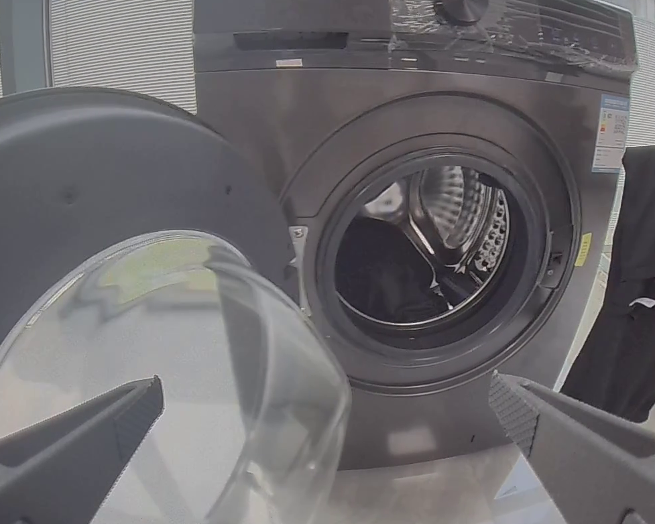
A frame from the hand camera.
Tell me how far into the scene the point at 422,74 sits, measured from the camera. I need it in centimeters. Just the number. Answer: 34
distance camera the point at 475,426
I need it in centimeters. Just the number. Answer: 63
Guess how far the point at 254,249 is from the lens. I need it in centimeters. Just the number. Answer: 31
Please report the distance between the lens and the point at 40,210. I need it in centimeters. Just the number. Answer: 13
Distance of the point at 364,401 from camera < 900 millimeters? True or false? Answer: True
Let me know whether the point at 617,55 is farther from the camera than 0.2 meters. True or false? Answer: True
